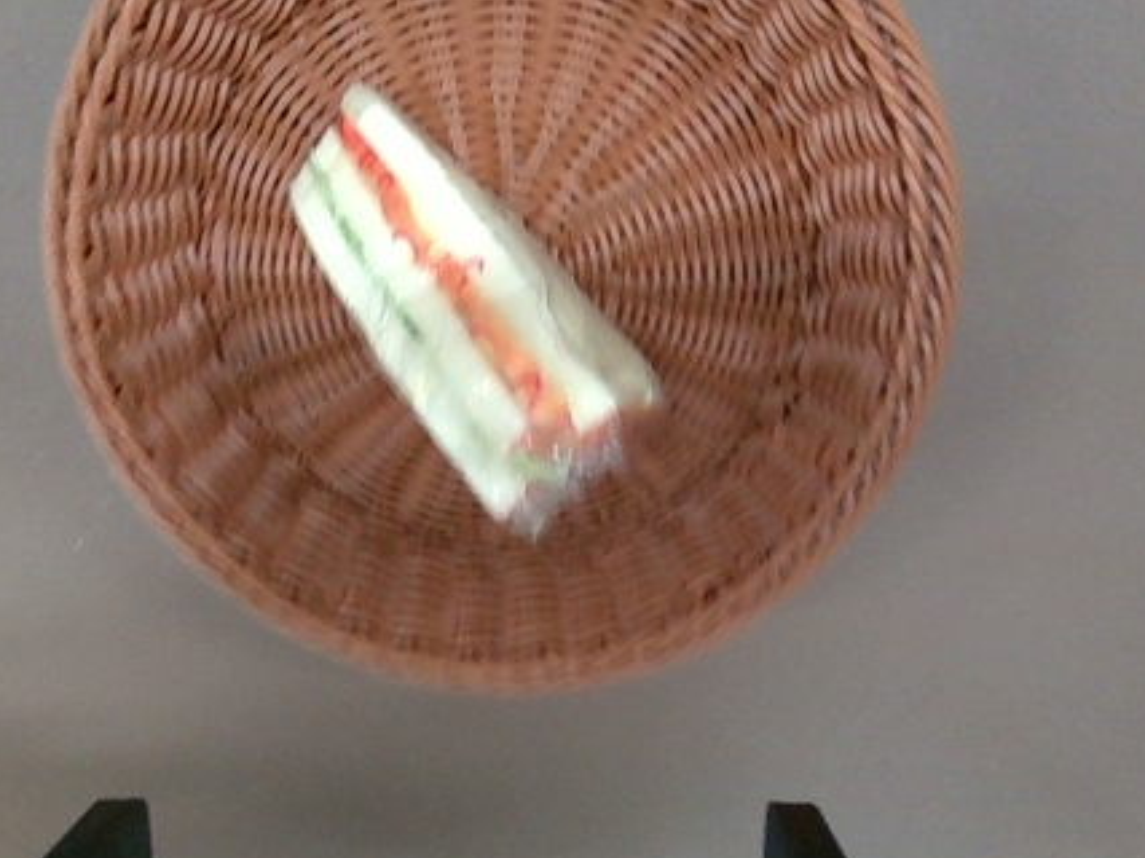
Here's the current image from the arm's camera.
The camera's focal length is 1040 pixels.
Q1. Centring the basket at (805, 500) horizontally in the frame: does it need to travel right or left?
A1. Left

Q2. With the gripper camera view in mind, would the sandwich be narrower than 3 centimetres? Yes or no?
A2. No

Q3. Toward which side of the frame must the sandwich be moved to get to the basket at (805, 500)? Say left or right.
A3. Right

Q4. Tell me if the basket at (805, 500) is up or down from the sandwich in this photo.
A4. Down

